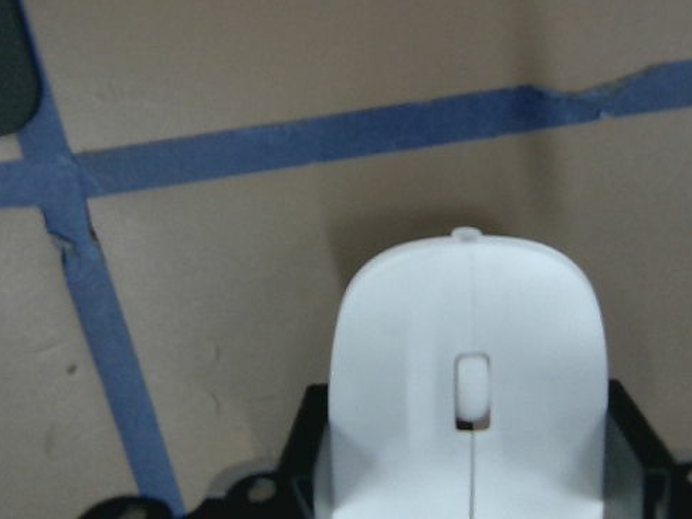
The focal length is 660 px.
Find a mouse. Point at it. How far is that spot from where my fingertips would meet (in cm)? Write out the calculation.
Where the fingertips would meet: at (461, 416), depth ≈ 16.0 cm
Mouse: at (468, 387), depth ≈ 13.4 cm
Ahead = object depth - fingertip depth = 13.4 - 16.0 = -2.6 cm
Right of the fingertips ≈ 0.0 cm
Down from the fingertips ≈ -1.5 cm
Straight-line distance = √(ahead² + right² + down²) = √((-2.6)² + 0.0² + (-1.5)²) = 3.0 cm
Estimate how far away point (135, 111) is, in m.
0.14
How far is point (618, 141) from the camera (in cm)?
14.3
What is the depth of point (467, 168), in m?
0.14
